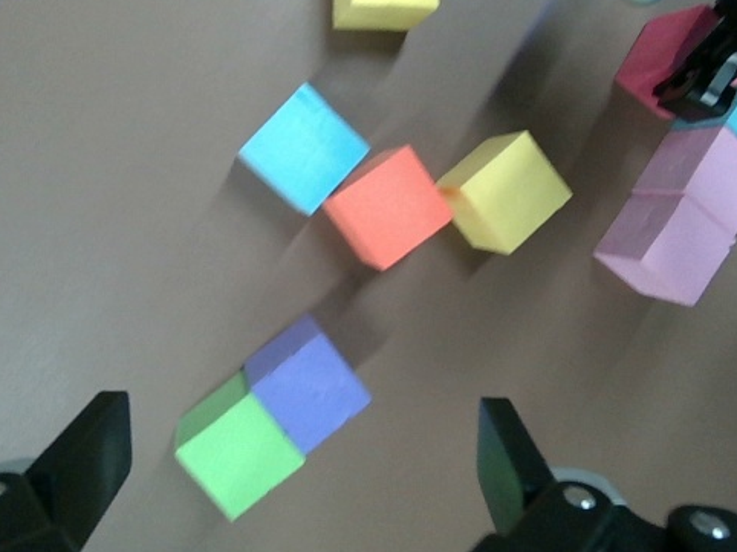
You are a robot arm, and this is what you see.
If an object sitting exactly at the photo's centre swapped places with the green cube at (237,453), which way would that object move, right or left?

Left

Moving sideways at a steady speed, the green cube at (237,453) would exit the picture slowest by heading which way, left or right?

Right

